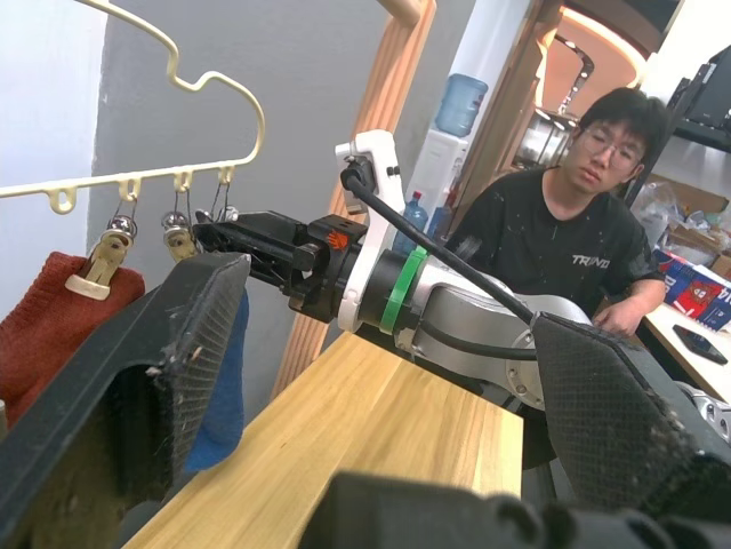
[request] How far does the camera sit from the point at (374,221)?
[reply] Approx. 240 millimeters
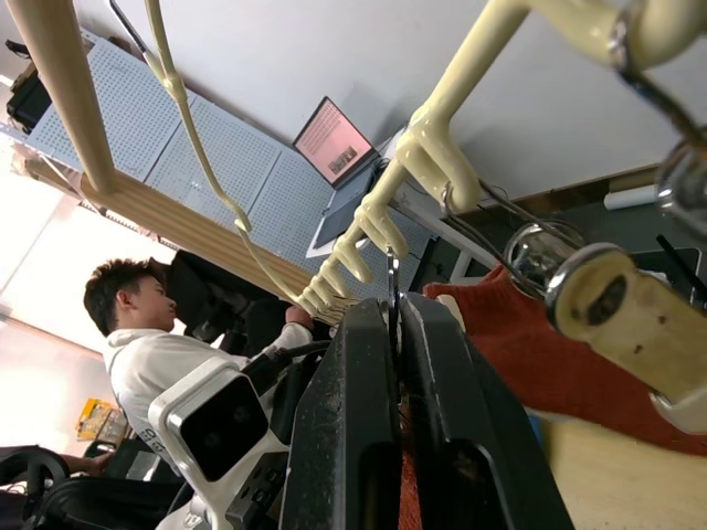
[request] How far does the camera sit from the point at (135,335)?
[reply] Approx. 1121 millimeters
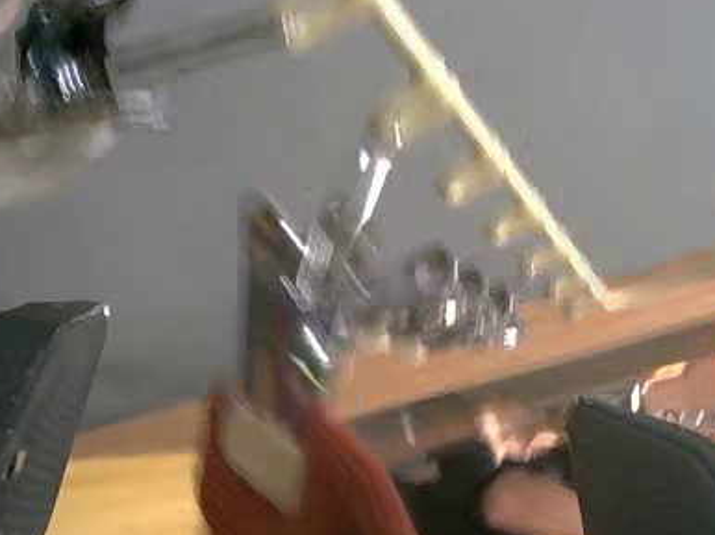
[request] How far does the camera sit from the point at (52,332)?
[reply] Approx. 76 millimeters
